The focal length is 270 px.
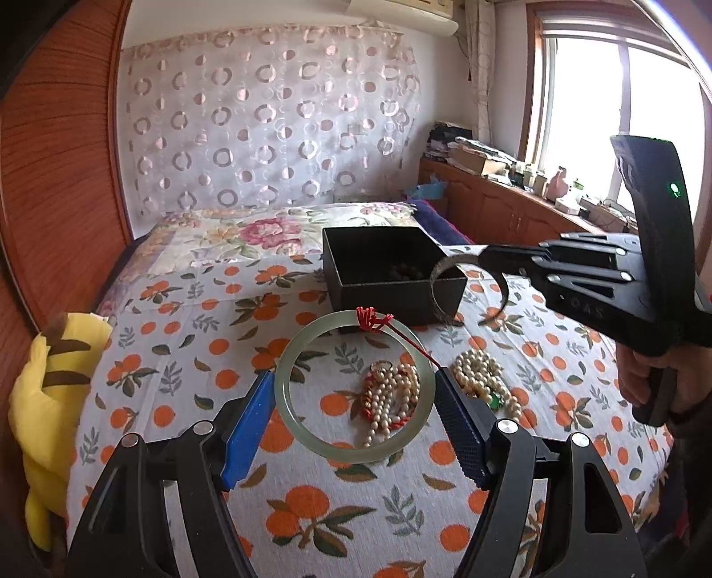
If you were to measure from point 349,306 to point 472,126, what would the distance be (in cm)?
232.7

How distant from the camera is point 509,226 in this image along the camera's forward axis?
4.605 feet

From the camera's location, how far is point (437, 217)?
52.14 inches

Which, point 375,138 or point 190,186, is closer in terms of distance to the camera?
point 190,186

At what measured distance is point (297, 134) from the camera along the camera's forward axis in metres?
1.709

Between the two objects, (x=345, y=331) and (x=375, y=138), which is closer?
(x=345, y=331)

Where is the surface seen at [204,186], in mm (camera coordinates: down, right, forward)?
(-866, -1137, 1692)

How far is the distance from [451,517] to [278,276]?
313 mm

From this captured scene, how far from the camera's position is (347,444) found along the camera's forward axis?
17.3 cm

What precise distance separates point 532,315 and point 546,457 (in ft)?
1.010

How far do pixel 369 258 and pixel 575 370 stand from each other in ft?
0.953

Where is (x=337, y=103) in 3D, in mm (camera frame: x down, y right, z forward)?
(-1475, -132, 1633)

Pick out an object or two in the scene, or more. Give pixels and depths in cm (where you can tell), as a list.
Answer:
- bed (312, 489): 14.4 cm
- floral quilt (267, 231): 109.4 cm
- low wooden cabinet (490, 200): 150.7 cm
- pale green bangle (294, 427)
- open black box (392, 276)
- yellow plush toy (40, 400)

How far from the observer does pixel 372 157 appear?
1.962 meters

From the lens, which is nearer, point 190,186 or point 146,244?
point 146,244

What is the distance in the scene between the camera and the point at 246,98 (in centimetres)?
141.2

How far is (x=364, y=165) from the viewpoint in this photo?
78.37 inches

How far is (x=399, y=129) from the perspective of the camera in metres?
1.867
